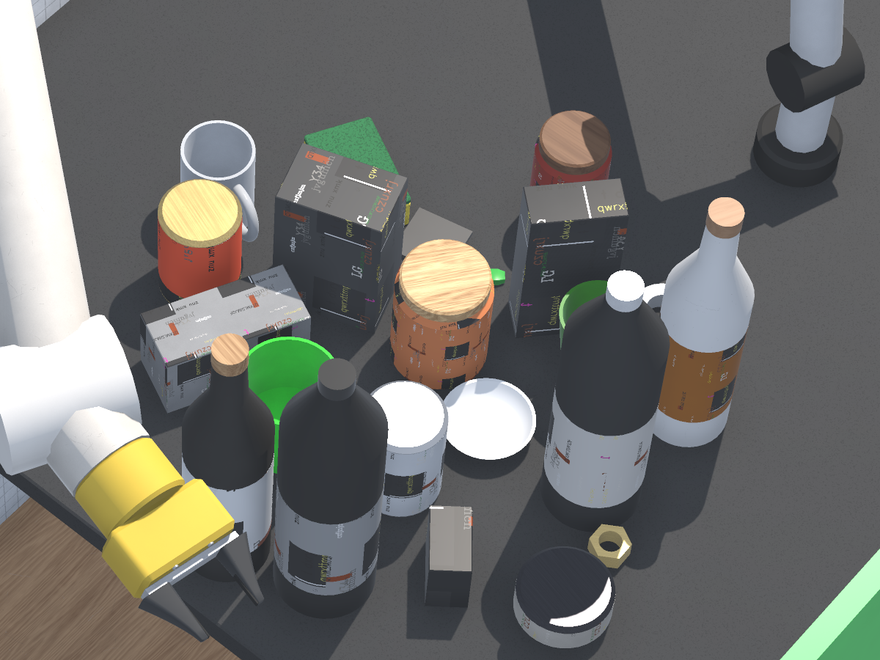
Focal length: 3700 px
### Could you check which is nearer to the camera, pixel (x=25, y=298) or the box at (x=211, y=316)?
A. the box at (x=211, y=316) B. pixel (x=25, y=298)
B.

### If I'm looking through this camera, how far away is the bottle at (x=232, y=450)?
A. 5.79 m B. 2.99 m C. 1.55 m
B.

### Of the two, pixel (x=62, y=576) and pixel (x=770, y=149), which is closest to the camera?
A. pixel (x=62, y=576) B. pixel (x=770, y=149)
B.

